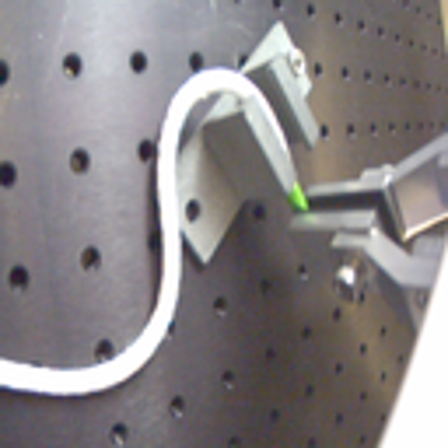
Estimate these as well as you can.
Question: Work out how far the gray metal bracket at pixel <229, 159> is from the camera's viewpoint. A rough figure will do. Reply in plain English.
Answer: Looks like 14 cm.

